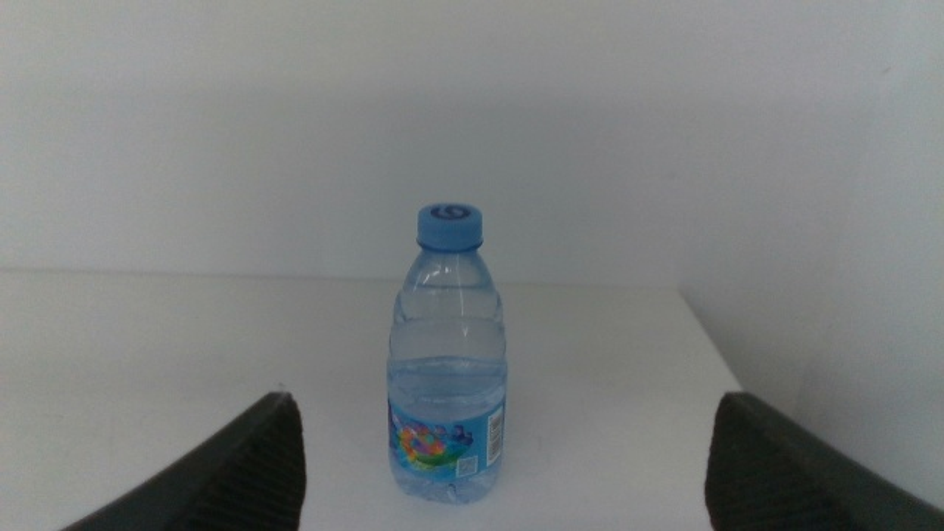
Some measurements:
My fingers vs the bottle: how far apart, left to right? left by 0.020 metres
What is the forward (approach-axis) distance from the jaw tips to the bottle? 0.200 metres
